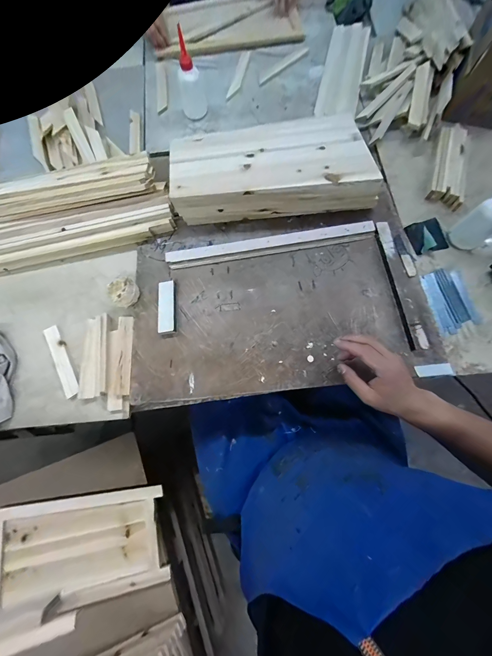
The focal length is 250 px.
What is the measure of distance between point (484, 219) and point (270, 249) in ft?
1.321

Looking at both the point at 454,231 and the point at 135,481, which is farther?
the point at 135,481

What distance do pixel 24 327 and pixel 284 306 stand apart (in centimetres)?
53.9

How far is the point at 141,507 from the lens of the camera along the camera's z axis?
64.2 centimetres

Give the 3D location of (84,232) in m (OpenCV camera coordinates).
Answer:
(-0.361, -0.213, 0.554)

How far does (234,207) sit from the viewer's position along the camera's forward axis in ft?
1.750

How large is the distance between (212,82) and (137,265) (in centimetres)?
55.4

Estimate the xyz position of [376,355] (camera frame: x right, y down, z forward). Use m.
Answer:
(0.197, 0.041, 0.376)

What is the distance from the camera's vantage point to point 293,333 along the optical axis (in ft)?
1.613

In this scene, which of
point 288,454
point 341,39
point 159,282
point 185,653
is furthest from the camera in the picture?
point 341,39

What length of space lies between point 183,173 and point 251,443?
59.7cm

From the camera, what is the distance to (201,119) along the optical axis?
2.246ft

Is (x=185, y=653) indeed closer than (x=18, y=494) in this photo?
Yes

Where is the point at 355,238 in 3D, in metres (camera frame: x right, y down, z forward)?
(0.236, -0.194, 0.537)

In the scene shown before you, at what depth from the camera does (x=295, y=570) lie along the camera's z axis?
0.259m

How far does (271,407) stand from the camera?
1.833 ft

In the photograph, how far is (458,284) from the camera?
50.3 centimetres

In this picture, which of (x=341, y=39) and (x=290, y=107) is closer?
(x=290, y=107)

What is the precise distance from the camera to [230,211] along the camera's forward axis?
54.2 centimetres

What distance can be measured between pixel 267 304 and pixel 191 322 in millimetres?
159

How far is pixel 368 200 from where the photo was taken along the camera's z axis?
533 millimetres

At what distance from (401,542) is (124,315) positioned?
54.7 centimetres

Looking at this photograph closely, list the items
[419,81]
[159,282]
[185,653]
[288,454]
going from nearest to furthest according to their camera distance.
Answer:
[288,454] → [159,282] → [185,653] → [419,81]
